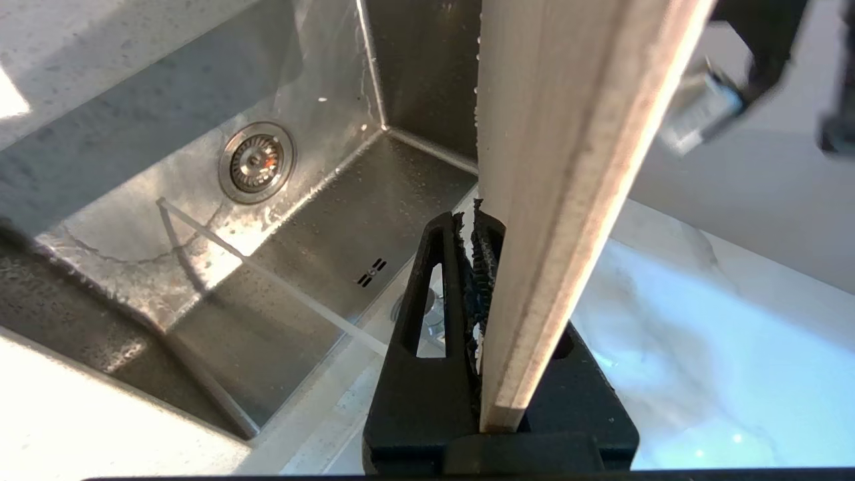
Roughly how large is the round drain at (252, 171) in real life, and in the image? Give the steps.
True size ≈ 11.4 cm
Edges: (239, 201), (273, 124)
Size in the image = sqrt((273 - 239)^2 + (201 - 124)^2) = 84 px
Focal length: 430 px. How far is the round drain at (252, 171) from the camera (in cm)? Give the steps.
Distance = focal length * true size / size in the image = 430 * 11.4 / 84 = 58.4 cm
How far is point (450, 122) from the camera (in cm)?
66.4
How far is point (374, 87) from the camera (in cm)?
68.7
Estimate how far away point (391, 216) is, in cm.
66.4
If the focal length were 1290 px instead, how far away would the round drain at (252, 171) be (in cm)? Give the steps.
Distance = focal length * true size / size in the image = 1290 * 11.4 / 84 = 175.1 cm
